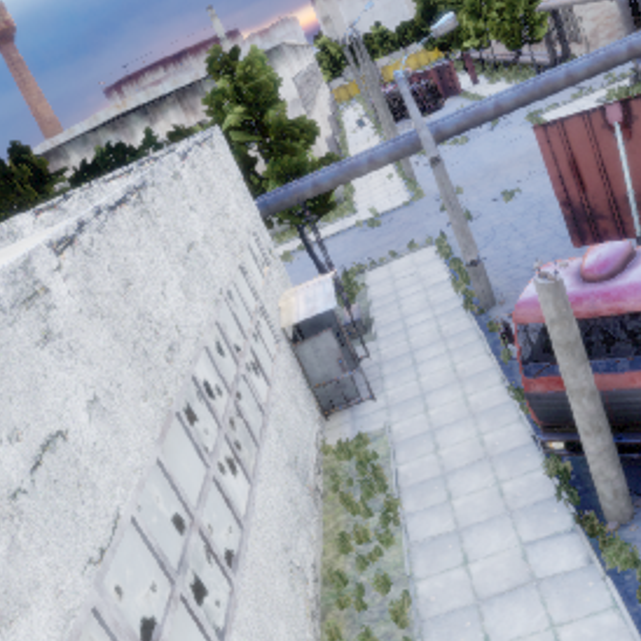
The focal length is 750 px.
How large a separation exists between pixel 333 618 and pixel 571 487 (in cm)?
486

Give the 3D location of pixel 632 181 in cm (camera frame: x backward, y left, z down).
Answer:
(-1387, -580, -255)

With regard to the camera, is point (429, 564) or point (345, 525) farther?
point (345, 525)

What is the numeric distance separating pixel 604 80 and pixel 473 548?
142 feet

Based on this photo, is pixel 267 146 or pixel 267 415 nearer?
pixel 267 415

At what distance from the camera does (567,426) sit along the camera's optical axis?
41.7ft

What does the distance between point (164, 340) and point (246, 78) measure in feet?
59.1

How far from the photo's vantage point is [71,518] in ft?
23.2

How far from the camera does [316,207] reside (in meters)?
27.9

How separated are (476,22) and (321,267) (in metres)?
49.8

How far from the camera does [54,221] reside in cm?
2320

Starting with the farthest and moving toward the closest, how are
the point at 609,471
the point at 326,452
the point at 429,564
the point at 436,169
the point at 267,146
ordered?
the point at 267,146, the point at 436,169, the point at 326,452, the point at 429,564, the point at 609,471

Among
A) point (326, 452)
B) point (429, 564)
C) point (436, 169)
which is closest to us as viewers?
point (429, 564)

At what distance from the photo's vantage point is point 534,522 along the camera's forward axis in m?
13.1

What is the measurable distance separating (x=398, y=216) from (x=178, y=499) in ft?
99.0

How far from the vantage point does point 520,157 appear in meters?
38.9

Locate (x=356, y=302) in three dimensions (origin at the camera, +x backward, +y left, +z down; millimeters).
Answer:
(-26554, -1333, -577)

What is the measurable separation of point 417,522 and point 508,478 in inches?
79.5

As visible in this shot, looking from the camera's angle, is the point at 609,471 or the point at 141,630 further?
the point at 141,630

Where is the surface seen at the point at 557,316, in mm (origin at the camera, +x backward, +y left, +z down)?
(-10653, -3417, -35)

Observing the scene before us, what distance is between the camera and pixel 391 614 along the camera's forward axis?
12.2 m

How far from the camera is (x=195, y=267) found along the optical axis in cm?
1433

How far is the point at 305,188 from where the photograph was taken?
23.6m
